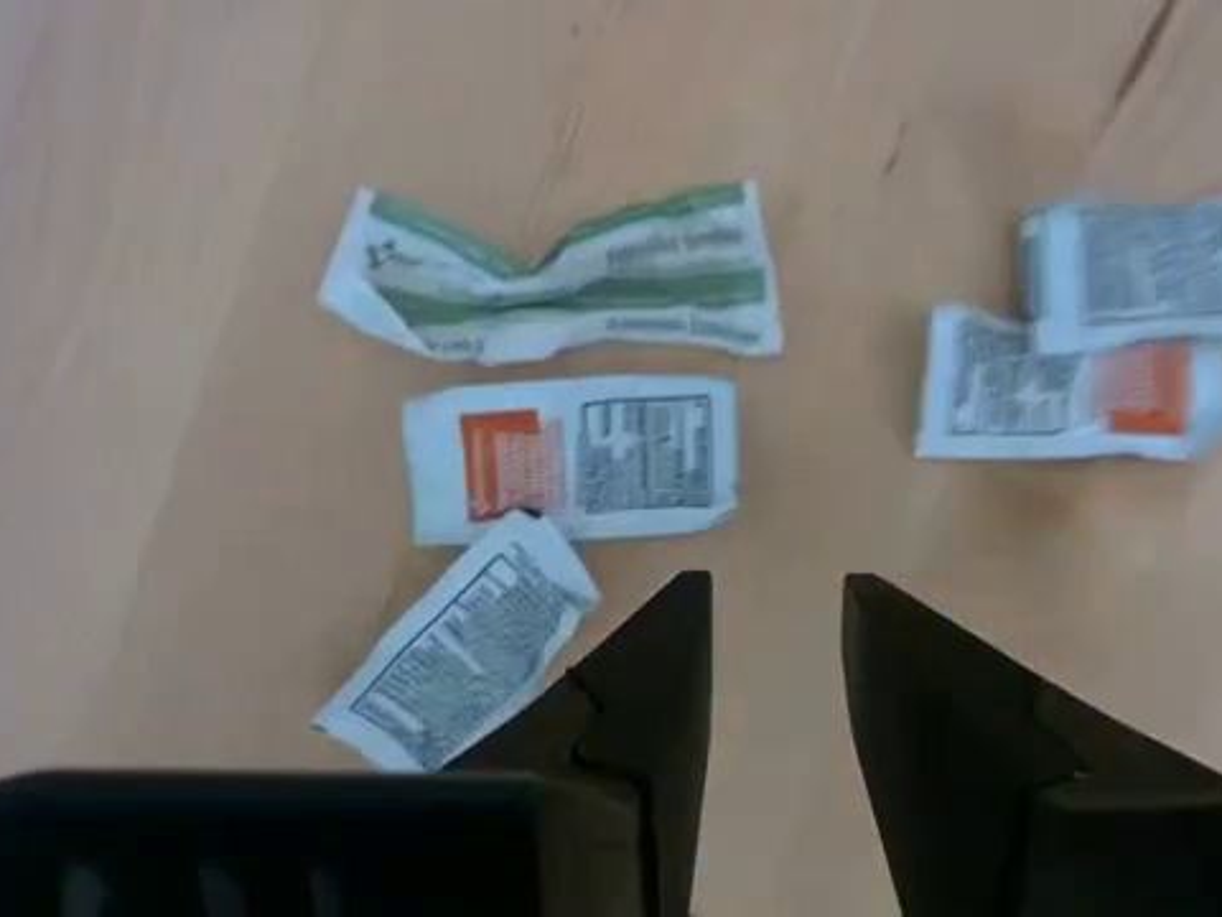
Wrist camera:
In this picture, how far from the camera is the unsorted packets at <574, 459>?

0.150 metres

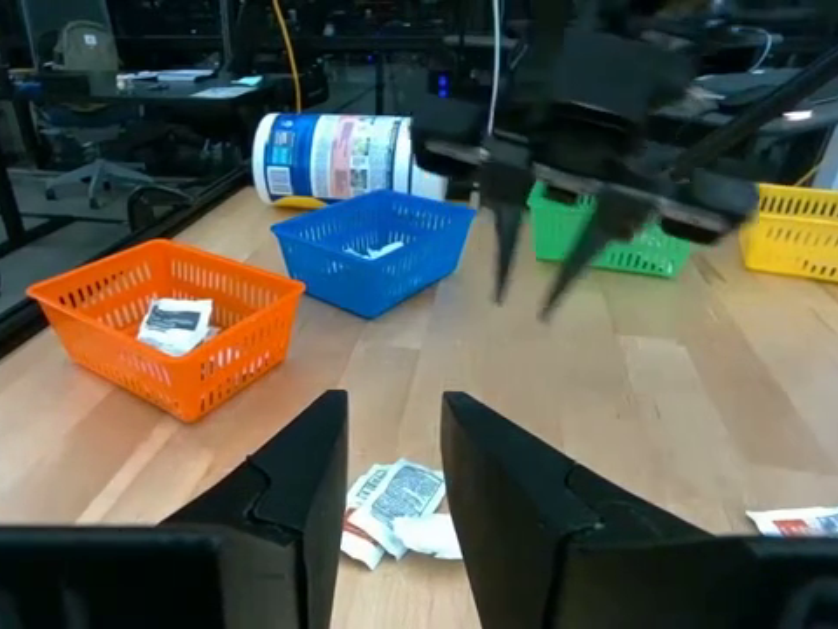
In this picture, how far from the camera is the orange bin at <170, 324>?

0.386 metres

